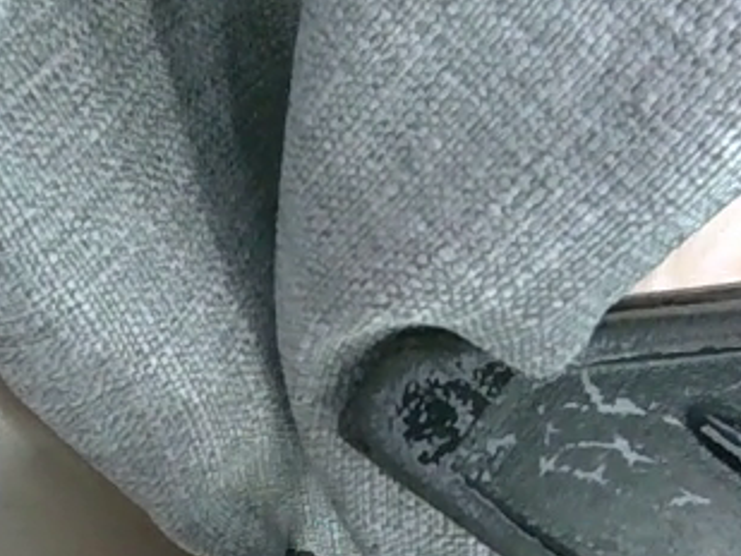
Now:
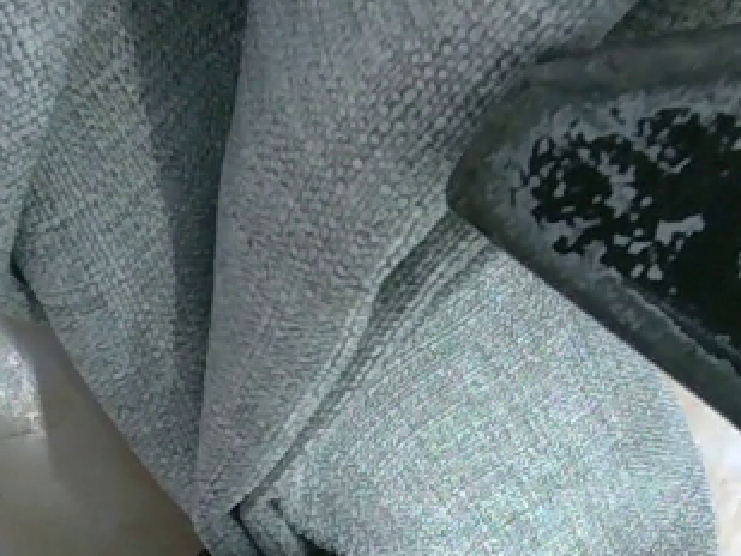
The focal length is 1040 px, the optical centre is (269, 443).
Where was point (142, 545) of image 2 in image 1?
out of view
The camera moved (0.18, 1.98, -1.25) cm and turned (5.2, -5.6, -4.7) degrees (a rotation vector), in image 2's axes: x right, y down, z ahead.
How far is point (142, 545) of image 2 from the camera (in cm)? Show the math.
In image 1: out of view, so can't triangulate
Estimated depth ≈ 14.5 cm
